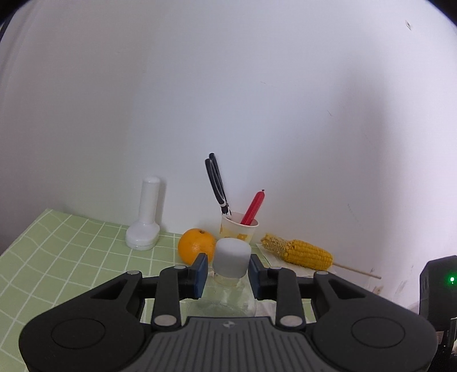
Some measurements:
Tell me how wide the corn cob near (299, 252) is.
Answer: 2.1 inches
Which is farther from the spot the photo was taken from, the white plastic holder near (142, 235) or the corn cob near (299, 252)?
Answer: The corn cob
